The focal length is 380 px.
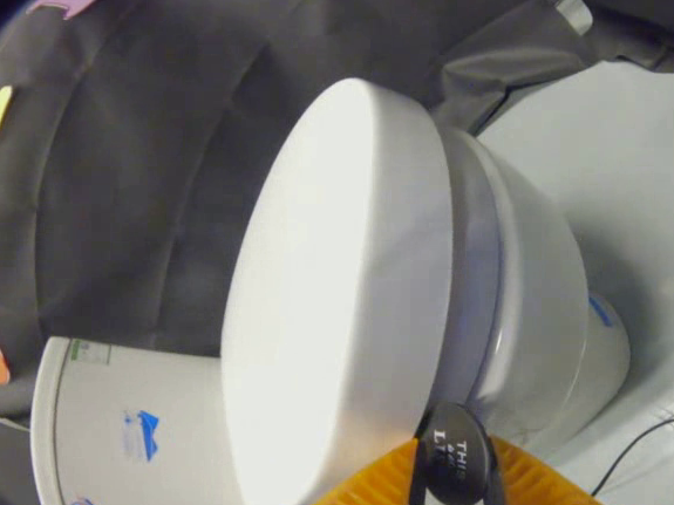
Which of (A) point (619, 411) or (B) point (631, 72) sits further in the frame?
(B) point (631, 72)

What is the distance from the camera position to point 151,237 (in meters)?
0.906

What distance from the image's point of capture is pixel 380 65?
31.01 inches

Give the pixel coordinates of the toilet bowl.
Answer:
(536, 300)

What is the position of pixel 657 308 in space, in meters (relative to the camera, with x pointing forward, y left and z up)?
(0.311, -0.358, -0.067)

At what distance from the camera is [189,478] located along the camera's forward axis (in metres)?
0.372

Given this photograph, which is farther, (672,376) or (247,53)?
(247,53)

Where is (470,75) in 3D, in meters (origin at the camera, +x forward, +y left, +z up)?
(0.759, -0.271, 0.488)

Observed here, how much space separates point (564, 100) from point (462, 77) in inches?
11.57

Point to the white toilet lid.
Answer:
[337, 300]

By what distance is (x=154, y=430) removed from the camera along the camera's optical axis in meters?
0.414

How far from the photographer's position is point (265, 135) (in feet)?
2.822

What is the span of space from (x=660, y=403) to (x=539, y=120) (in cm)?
58.9

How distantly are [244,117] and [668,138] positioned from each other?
0.834 m

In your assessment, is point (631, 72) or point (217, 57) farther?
point (217, 57)

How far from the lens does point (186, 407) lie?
476 millimetres

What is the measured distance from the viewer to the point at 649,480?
0.226m

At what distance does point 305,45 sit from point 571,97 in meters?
0.579

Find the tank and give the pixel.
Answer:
(126, 447)

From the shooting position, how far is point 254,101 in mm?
803
